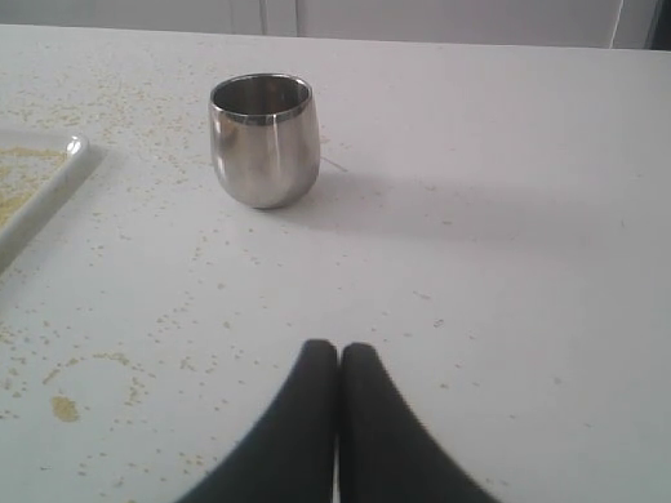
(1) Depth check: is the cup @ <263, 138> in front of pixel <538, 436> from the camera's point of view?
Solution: No
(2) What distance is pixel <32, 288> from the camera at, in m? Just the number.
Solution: 0.395
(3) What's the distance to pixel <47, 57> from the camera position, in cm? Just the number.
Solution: 69.6
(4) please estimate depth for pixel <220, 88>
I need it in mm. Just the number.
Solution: 434
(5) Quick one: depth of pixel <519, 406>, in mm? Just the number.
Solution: 323
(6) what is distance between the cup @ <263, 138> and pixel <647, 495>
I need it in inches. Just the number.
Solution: 11.3
